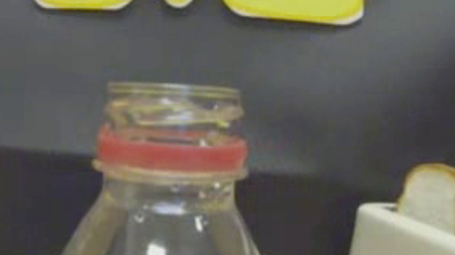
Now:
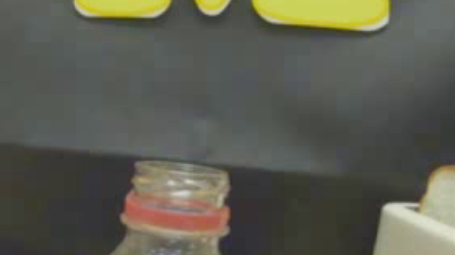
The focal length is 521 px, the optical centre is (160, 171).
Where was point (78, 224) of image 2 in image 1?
[34, 232]
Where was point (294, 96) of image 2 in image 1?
[264, 92]
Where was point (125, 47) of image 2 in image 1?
[86, 41]
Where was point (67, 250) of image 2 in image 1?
out of view
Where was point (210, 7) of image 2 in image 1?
out of view
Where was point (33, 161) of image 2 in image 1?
out of view
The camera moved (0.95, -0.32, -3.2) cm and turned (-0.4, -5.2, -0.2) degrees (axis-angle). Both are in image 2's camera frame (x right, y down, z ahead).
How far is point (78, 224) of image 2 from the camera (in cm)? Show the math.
Match in image 1: (34, 232)
Lens distortion: too large to triangulate
Depth ≈ 61.8 cm
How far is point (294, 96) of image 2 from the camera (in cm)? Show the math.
Match in image 1: (264, 92)
Lens distortion: too large to triangulate
Depth ≈ 54.2 cm
